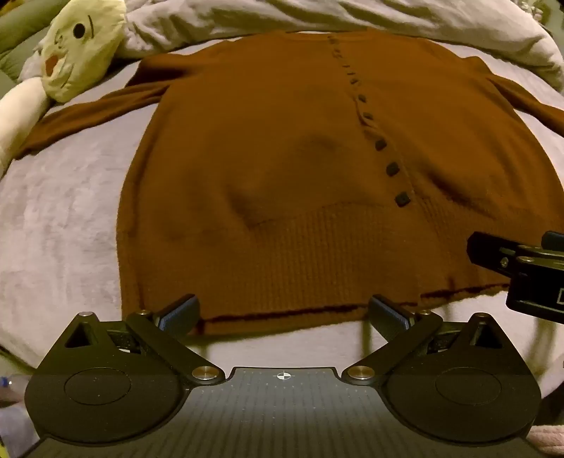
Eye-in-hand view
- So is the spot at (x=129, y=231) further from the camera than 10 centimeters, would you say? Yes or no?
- Yes
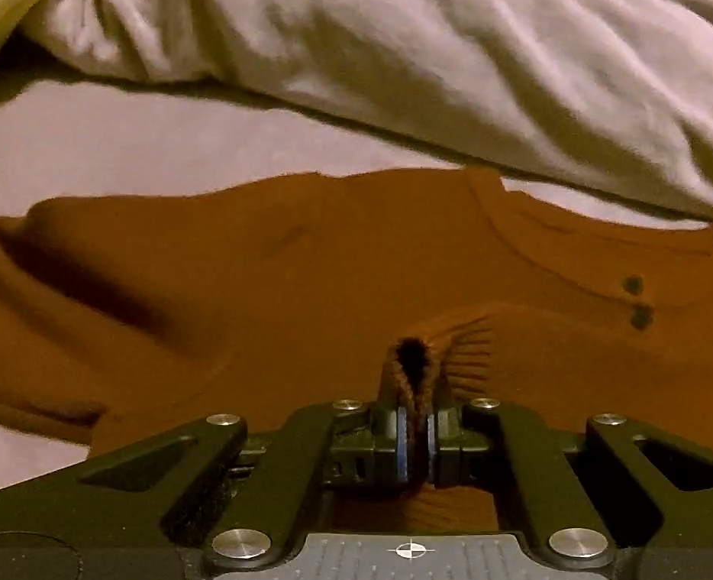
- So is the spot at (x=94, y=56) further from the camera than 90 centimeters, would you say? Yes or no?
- No
